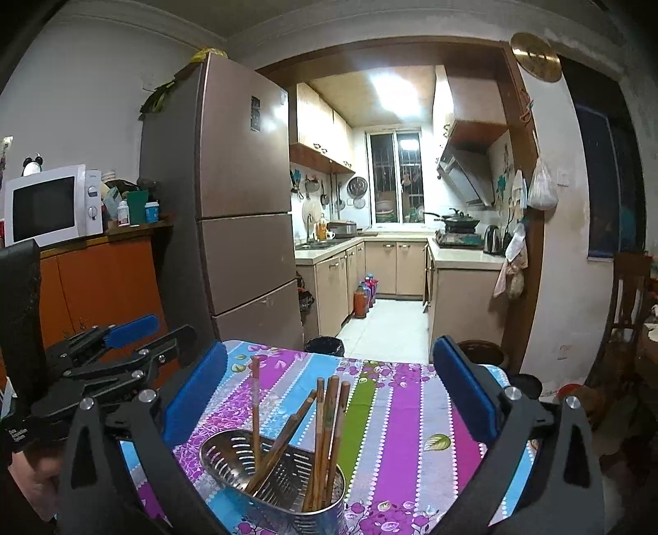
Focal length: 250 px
what depth is the perforated steel holder near column 284, row 478 at
No need to be exact. Reply in plain English.
It's 0.22 meters away.
How long would a straight line from the perforated steel holder near column 284, row 478 to the striped tabletop near column 403, row 416 be? No need to be exact. Reply in plain English.
My estimate is 0.25 meters.
Estimate the distance between the camera and the striped tabletop near column 403, row 416. No need to be exact. Reply in plain English.
Depth: 0.39 meters.
Tell me how far it is between pixel column 378, row 70 and pixel column 416, row 443. No need to be exact. Reply in plain English.
About 2.37 meters.
What's the distance from my viewpoint to pixel column 416, row 443? No need to be exact. Reply in plain English.
0.32 meters or so.
Need the farther of pixel column 349, row 308 and pixel column 378, row 70 from the camera. Reply in plain English.
I'd go with pixel column 349, row 308.
pixel column 160, row 99 further than 0.31 meters from cam
yes
